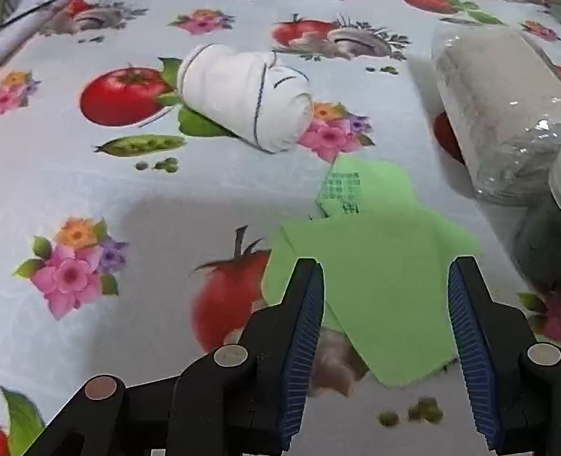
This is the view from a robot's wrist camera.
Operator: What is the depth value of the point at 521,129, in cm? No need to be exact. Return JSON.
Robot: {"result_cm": 19}
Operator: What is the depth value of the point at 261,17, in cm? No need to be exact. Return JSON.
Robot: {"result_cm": 37}
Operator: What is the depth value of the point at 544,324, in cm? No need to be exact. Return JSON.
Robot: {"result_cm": 18}
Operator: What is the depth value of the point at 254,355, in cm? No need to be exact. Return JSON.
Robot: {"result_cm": 9}
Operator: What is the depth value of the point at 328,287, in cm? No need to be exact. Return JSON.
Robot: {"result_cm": 20}
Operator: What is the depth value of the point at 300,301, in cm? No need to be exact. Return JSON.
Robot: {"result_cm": 10}
